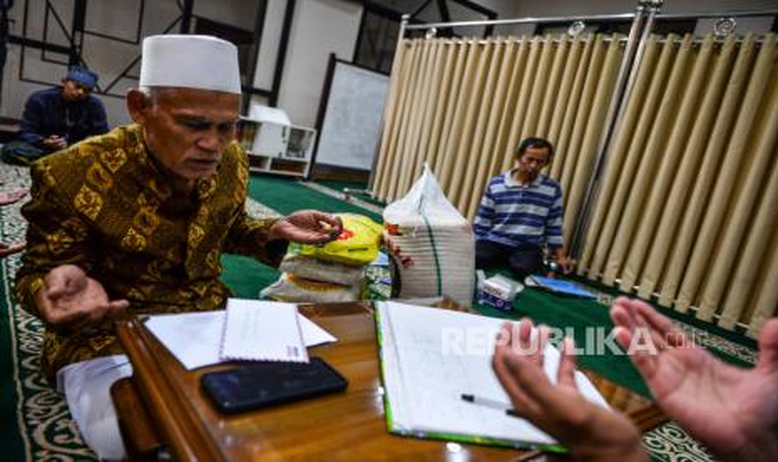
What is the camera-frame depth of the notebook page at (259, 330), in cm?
84.3
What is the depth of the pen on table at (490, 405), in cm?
76.1
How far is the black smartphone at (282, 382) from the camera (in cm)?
68.8
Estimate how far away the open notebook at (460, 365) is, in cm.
81.5
